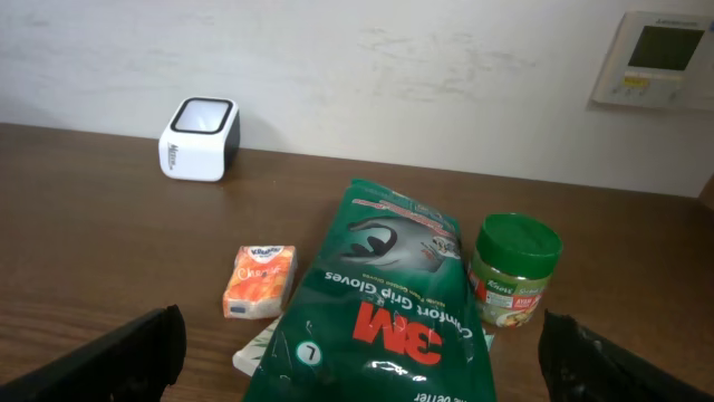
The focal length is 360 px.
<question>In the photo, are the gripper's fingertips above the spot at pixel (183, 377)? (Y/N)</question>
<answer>Y</answer>
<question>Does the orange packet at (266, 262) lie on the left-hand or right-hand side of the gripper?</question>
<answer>left</answer>
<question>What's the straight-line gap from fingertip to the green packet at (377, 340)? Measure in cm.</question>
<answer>14 cm</answer>
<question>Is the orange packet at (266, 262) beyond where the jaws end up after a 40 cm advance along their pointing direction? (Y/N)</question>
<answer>N</answer>
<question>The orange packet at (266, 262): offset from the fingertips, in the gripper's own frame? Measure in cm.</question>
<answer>left 8 cm, down 12 cm and forward 21 cm</answer>
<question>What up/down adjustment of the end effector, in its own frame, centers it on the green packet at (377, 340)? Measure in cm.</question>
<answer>down 10 cm</answer>
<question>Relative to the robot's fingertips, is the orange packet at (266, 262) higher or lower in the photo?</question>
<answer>higher</answer>
